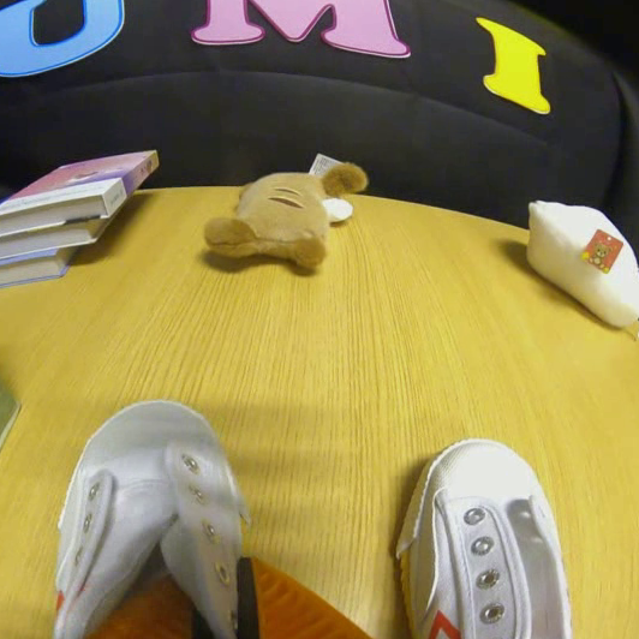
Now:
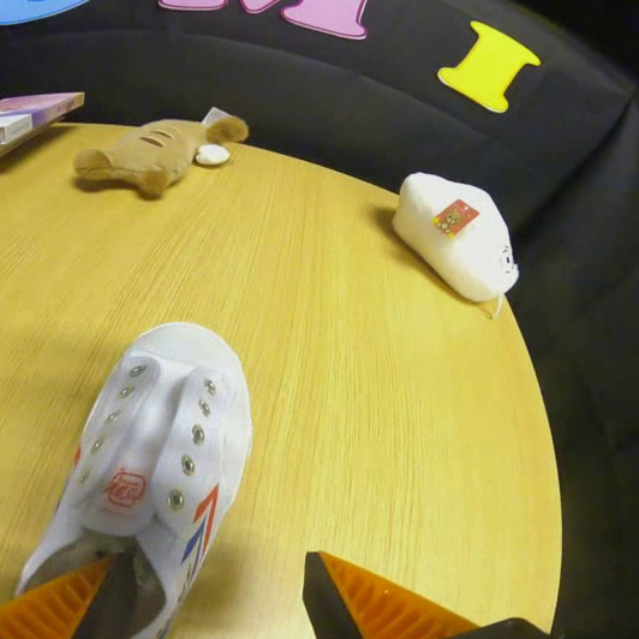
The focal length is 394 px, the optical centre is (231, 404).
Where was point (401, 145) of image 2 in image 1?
[481, 166]
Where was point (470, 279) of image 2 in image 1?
[619, 307]
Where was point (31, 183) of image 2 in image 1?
[151, 265]
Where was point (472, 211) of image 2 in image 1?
[615, 241]
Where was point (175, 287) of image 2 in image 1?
[406, 380]
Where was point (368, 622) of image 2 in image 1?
on the gripper
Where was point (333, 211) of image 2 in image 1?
[474, 257]
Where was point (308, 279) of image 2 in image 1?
[506, 343]
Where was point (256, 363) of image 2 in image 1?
[517, 454]
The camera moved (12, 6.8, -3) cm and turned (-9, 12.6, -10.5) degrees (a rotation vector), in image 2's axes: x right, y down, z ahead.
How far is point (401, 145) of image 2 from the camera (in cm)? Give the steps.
In image 1: (481, 166)
Lens distortion: too large to triangulate
Depth by eye ≈ 53.1 cm
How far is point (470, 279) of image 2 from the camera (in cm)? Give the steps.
In image 1: (619, 307)
Lens distortion: too large to triangulate
Depth by eye ≈ 36.8 cm
